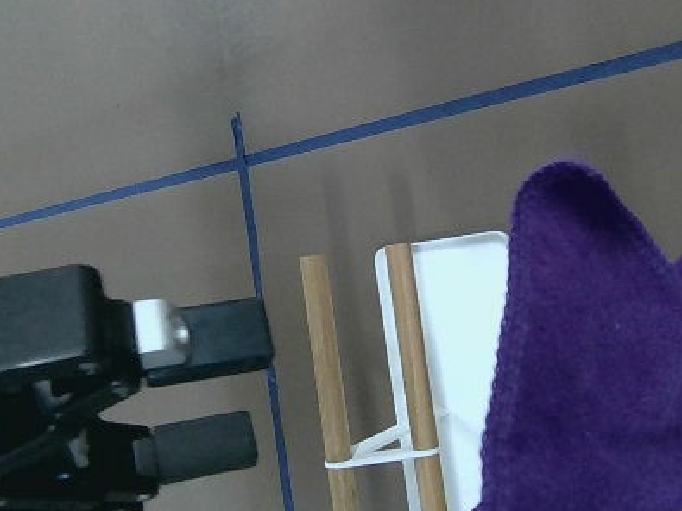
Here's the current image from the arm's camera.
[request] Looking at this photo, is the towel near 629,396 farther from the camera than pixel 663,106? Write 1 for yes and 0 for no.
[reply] 0
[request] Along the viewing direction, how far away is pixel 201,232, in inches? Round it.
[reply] 28 inches
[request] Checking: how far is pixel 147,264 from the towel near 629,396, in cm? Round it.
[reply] 59 centimeters
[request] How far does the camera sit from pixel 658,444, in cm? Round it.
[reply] 22 centimeters
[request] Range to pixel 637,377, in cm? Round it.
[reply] 22 centimeters
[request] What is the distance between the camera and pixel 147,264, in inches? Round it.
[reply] 29 inches
